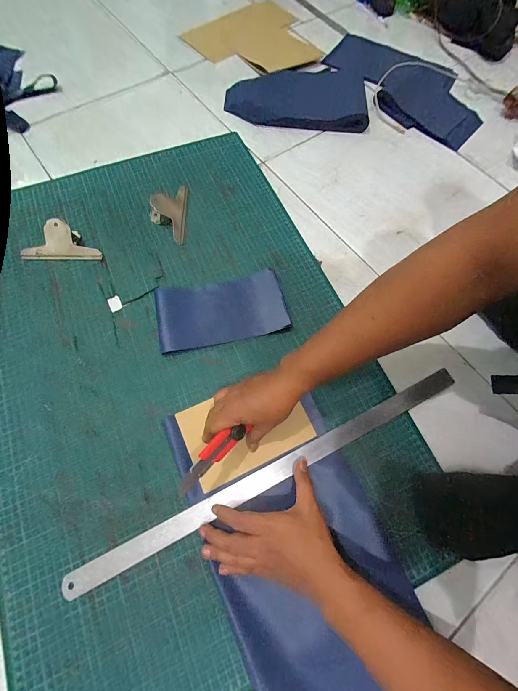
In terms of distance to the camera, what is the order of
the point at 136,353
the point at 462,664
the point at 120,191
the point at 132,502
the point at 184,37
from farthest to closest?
the point at 184,37
the point at 120,191
the point at 136,353
the point at 132,502
the point at 462,664

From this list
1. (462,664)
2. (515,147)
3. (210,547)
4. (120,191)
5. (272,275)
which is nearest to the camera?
(462,664)

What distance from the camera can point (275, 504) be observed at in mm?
368

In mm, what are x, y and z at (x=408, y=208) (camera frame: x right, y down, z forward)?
(318, -292, 582)

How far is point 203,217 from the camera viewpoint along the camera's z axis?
1.808ft

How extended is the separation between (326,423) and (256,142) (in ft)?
2.042

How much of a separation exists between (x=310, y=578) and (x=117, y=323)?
449 millimetres

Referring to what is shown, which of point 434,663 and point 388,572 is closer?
point 434,663

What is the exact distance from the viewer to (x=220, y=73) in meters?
0.694

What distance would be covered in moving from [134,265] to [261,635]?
1.887 feet

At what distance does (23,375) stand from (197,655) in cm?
45.2

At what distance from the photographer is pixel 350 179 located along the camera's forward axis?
1.959 ft

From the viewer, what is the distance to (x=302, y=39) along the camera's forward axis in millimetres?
783

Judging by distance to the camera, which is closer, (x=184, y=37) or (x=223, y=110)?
(x=223, y=110)

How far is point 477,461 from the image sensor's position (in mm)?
411

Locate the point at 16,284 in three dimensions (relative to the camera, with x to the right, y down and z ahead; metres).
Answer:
(-0.426, -0.107, 0.479)

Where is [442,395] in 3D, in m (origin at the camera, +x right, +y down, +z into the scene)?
(0.300, 0.082, 0.448)

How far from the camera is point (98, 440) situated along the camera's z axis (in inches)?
16.10

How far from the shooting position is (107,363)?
44.7 cm

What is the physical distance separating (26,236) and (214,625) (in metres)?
0.706

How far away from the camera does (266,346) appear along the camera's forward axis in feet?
1.511

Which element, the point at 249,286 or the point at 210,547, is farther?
the point at 249,286

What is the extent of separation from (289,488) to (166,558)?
183mm
